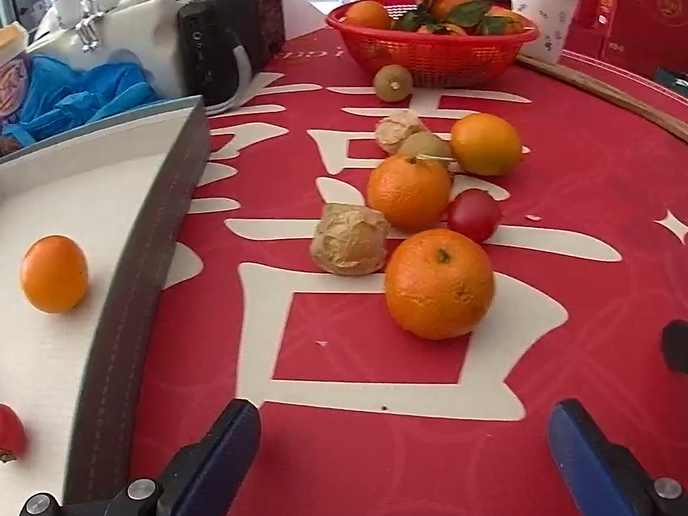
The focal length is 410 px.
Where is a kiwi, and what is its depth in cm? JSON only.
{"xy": [392, 83], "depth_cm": 24.1}
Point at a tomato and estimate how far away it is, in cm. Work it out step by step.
Location: (473, 214)
Endpoints: (451, 202), (497, 225)
Size in the image = √((497 - 451)² + (225 - 202)²) = 51 px
True size ≈ 2.1 cm
Depth = focal length · true size / size in the image = 410 · 2.1 / 51 = 16.9 cm
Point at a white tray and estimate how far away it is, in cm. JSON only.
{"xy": [112, 185], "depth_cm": 19.9}
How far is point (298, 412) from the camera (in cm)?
12.5
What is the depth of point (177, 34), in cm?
21.4
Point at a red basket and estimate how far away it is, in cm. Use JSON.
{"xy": [436, 59], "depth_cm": 24.1}
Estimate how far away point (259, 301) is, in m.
0.152
